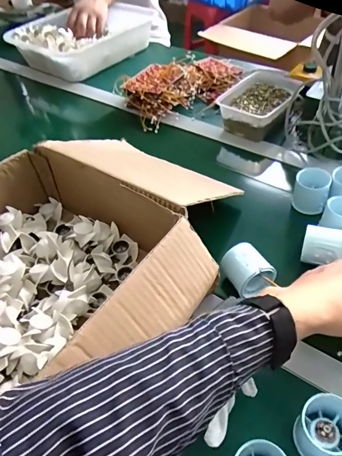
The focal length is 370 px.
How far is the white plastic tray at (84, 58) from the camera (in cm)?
100.3
